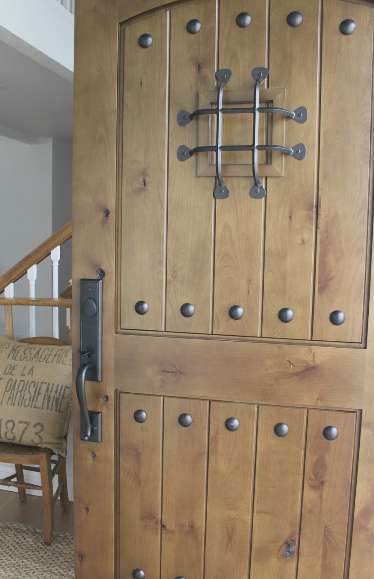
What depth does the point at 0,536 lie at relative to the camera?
2340 millimetres

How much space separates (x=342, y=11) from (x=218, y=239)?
618mm

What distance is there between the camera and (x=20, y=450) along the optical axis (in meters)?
2.29

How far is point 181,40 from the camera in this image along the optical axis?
55.4 inches

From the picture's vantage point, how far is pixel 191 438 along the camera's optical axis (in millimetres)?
1478

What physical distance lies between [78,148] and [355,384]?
3.20 ft

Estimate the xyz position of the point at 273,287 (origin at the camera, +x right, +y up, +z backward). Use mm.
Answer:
(224, 4, -1403)

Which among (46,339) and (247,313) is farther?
(46,339)

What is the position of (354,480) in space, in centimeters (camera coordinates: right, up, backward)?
(44, -50, -140)

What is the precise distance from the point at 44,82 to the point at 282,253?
3787 mm

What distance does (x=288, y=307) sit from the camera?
4.58ft

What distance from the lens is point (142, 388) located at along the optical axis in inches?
58.8

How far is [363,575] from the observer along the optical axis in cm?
140

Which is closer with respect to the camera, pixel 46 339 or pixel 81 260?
pixel 81 260

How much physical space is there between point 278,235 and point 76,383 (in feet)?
2.19

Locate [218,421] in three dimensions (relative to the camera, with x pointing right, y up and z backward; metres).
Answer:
(0.08, -0.36, -1.46)

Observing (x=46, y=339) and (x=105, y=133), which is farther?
(x=46, y=339)

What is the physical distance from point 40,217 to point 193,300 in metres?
5.54

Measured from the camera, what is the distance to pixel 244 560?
147 cm

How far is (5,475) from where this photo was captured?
281cm

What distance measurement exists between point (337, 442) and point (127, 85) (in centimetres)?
109
